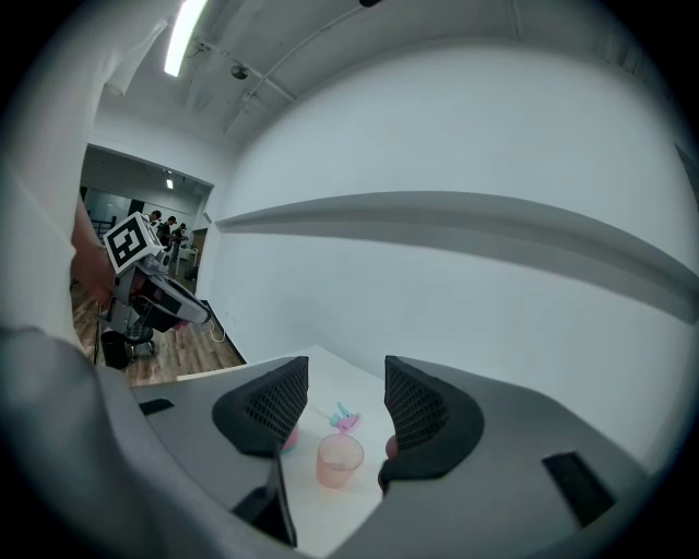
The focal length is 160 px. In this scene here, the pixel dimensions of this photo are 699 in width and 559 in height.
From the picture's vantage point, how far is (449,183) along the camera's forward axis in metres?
0.441

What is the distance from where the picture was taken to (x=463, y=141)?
1.363 feet

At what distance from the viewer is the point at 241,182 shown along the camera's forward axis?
5.663ft

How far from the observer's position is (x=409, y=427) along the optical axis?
7.7cm

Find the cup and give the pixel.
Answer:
[341, 460]

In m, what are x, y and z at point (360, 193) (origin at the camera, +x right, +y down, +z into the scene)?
(0.063, -0.345, 0.637)

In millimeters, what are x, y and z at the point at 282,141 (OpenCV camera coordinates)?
(-592, -1277, 1238)

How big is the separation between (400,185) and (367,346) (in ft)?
2.195

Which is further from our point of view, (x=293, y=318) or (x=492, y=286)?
(x=293, y=318)

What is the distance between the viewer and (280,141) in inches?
49.91

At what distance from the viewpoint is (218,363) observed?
1.316 meters

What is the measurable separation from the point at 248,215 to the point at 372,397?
1.789 meters

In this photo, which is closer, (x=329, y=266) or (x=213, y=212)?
(x=329, y=266)

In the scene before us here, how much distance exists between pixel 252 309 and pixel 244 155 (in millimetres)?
2447

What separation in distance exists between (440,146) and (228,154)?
11.724ft

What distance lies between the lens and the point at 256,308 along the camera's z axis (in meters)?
1.331

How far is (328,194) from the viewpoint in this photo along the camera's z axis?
0.748m
